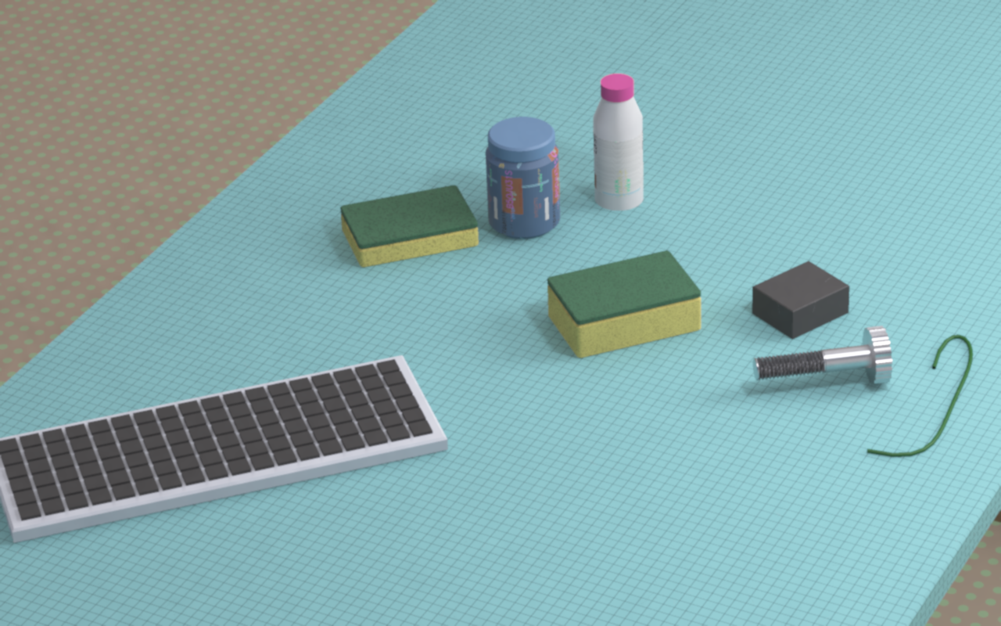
The estimated depth of the bottle located at (618, 145) from the camera is 9.4 ft.
The estimated depth of the surface at (660, 276) from the camera is 8.9 ft.
The estimated depth of the bolt located at (834, 360) from the camera is 8.6 ft.
The estimated depth of the surface at (976, 562) from the camera is 12.4 ft.
The estimated depth of the sponge located at (409, 225) from the camera is 9.3 ft.
The estimated depth of the surface at (399, 57) from the camera is 10.3 ft.
The surface at (643, 333) has a depth from the camera of 8.9 ft.
The camera depth at the surface at (656, 317) is 8.9 ft.
